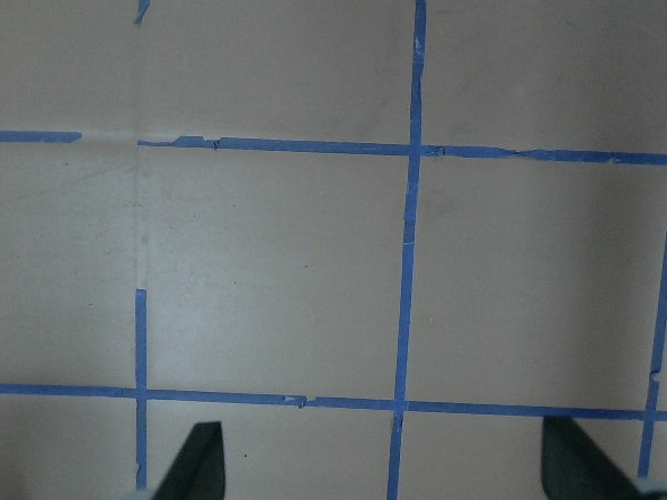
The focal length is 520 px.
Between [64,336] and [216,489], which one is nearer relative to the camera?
[216,489]

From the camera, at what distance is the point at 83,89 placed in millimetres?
472

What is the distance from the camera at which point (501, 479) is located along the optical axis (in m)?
0.507

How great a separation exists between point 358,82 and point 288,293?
0.662 feet

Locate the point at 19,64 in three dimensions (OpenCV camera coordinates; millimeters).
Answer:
(-282, -167, 471)

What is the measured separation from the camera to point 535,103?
462 mm

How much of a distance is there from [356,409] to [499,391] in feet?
0.448

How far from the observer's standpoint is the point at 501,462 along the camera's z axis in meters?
0.505

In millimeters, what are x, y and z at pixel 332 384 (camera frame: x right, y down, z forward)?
(0, 128, 500)

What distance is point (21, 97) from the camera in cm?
47.4

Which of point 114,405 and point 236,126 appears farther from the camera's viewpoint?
point 114,405

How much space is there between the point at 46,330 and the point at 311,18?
1.247ft

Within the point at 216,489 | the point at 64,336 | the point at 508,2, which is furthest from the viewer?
the point at 64,336

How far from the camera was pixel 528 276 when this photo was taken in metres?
0.482

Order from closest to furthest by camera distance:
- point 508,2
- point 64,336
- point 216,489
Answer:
point 216,489 → point 508,2 → point 64,336

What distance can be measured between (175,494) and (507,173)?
1.390 feet

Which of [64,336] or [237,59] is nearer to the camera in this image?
[237,59]

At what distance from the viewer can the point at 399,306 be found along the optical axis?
1.604 feet

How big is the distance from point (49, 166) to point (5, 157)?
1.64 inches

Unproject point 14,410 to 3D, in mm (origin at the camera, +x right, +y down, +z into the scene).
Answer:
(-310, 156, 513)

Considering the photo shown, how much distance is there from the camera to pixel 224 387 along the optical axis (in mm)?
504

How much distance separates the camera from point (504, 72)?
0.459 meters

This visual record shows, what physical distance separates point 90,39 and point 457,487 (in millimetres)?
538
